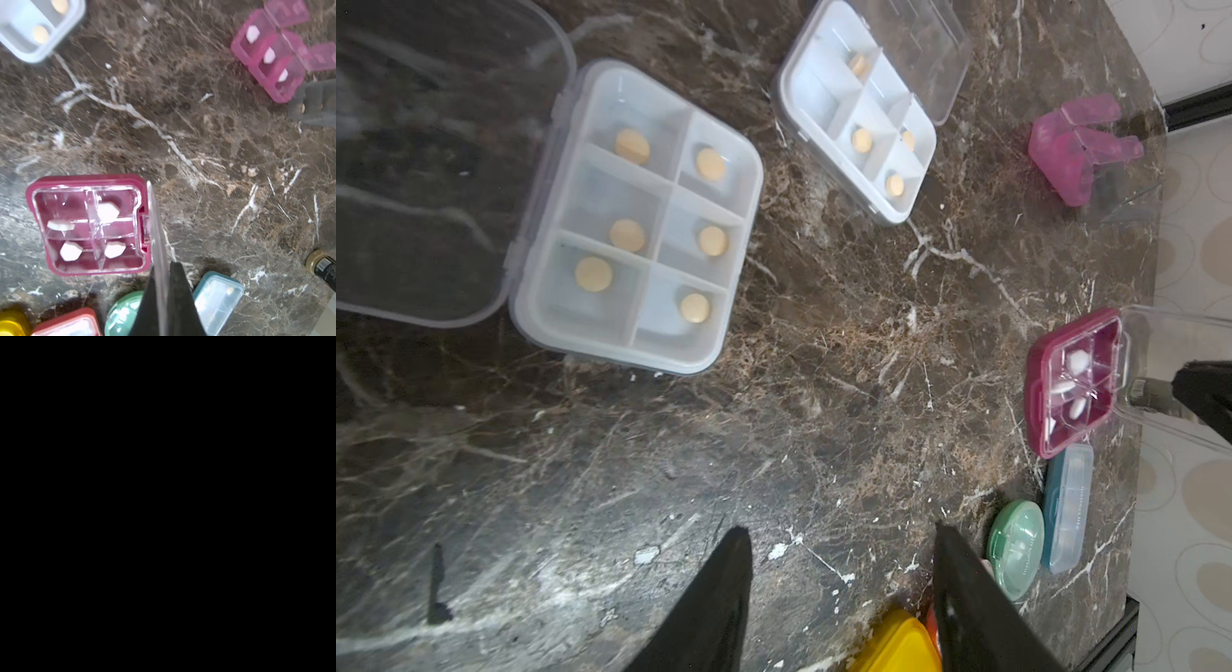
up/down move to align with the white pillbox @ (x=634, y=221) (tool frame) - 6 centimeters up
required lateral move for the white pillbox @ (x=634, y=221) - Left
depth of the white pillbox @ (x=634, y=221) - 14 centimeters
